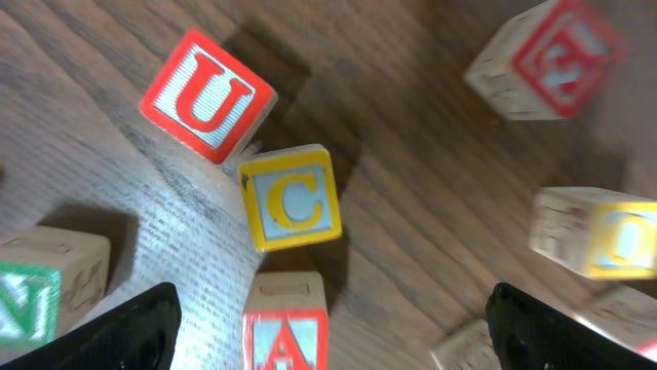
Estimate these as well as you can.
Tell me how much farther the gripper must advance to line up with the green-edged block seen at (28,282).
9 millimetres.
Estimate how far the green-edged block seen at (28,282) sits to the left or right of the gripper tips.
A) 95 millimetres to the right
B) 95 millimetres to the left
B
